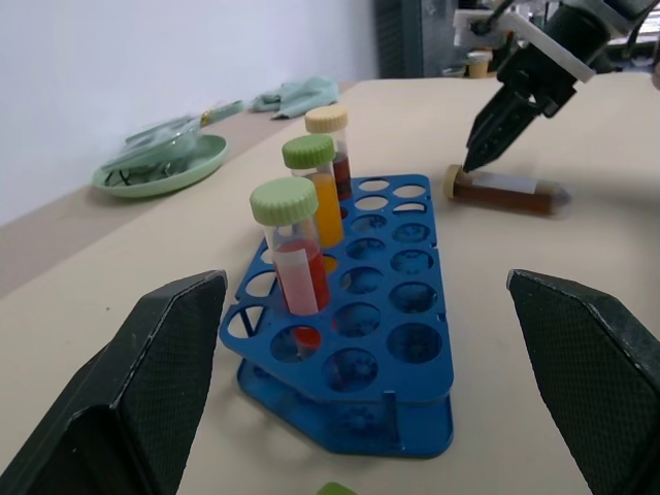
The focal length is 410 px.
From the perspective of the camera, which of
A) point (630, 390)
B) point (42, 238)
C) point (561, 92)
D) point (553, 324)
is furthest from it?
point (42, 238)

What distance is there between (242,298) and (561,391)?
204 mm

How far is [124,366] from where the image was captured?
0.199 ft

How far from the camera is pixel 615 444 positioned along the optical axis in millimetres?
65

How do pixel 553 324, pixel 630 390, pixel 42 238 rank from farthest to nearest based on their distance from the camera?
pixel 42 238, pixel 553 324, pixel 630 390

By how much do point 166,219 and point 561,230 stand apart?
41.4 cm

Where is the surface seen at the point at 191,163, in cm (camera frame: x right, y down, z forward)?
(-20.1, -13.0, 58.7)

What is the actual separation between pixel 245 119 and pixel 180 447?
2.650 ft

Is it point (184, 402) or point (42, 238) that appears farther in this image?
point (42, 238)

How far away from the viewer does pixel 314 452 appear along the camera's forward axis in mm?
211

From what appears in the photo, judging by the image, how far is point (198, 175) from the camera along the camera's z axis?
55.4 centimetres

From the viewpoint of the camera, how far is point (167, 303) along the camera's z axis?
0.073 metres

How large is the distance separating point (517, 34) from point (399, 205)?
16.8cm

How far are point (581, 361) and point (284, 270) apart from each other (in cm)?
16.3

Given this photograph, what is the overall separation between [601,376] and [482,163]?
0.339 metres

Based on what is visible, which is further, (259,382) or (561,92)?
(561,92)

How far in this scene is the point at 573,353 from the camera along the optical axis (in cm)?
7.5

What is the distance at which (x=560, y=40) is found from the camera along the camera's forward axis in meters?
0.320

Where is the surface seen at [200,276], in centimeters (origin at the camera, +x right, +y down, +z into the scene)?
(-2.9, 0.5, 9.1)

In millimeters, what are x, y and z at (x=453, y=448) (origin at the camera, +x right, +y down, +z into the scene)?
(61, 96, 199)

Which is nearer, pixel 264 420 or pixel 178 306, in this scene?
pixel 178 306

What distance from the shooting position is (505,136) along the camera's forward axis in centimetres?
35.3

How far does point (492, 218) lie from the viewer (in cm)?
36.7
